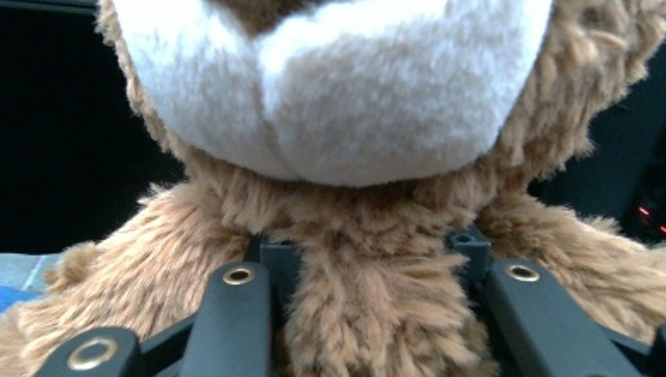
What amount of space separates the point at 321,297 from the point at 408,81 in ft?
0.151

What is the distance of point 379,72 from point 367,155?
0.016m

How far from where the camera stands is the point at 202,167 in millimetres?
90

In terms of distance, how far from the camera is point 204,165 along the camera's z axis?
3.52 inches

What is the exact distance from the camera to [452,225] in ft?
0.283

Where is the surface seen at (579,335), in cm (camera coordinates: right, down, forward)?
(4.1, 2.4, 6.2)

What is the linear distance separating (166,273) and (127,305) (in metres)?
0.011

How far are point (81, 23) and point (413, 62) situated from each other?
4.460ft

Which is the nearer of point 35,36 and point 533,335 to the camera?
point 533,335

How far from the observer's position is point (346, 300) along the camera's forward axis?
7.7 cm

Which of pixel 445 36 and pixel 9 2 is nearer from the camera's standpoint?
pixel 445 36

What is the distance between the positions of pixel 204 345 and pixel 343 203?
4.1cm

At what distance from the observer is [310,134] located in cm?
6.9

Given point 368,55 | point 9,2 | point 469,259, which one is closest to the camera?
point 368,55

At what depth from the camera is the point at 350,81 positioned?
0.063 metres

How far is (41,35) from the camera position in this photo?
106.7 cm

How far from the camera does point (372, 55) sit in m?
0.061

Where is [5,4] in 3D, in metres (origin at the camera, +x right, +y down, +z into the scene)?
(-0.901, -0.507, 0.996)

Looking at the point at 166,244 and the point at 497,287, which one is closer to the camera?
the point at 497,287

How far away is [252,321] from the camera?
66 millimetres

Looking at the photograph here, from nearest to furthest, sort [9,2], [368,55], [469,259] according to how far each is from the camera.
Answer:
[368,55], [469,259], [9,2]

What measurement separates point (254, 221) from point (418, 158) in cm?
4.0

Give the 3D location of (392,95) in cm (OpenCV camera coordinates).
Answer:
(1.0, -1.6, 6.4)
